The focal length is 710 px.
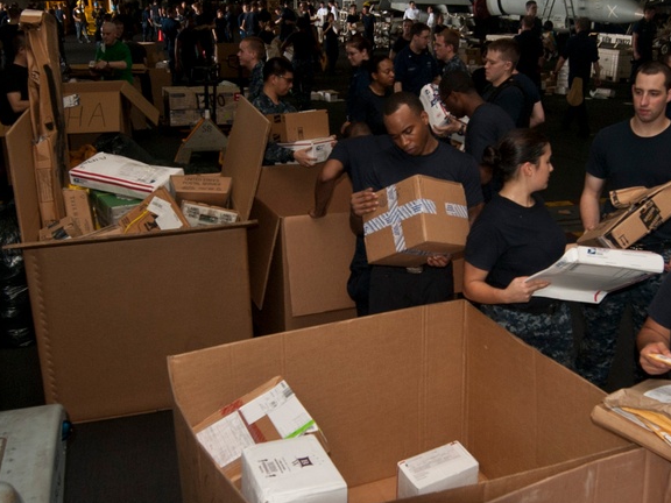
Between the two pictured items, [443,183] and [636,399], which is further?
[443,183]

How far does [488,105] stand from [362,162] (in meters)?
1.28

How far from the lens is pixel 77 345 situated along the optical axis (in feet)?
12.1

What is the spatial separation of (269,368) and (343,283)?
1753 millimetres

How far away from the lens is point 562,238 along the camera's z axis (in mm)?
2803

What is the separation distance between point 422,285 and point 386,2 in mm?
27029

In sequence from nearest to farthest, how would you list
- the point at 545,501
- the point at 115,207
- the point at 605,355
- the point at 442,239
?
the point at 545,501, the point at 442,239, the point at 605,355, the point at 115,207

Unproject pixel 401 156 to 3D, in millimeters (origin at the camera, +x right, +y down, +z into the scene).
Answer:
(314, -451, 3324)

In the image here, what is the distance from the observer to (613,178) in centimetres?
348

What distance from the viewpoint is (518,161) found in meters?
2.72

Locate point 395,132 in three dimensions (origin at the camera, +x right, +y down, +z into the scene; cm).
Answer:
(27, -54, 317)

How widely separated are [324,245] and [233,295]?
1.85 ft

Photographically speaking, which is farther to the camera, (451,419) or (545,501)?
(451,419)

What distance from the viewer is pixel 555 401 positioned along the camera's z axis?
7.12ft

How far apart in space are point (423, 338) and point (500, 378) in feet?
1.00

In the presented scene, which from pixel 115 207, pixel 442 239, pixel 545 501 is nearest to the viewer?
pixel 545 501

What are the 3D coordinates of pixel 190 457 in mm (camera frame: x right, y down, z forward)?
(-350, 499, 1791)

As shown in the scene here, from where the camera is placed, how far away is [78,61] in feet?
68.7

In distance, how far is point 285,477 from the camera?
169cm

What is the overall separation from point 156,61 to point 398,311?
11983 mm

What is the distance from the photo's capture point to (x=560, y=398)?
2.14 metres

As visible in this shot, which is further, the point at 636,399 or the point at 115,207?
the point at 115,207

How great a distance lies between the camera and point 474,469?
7.04ft
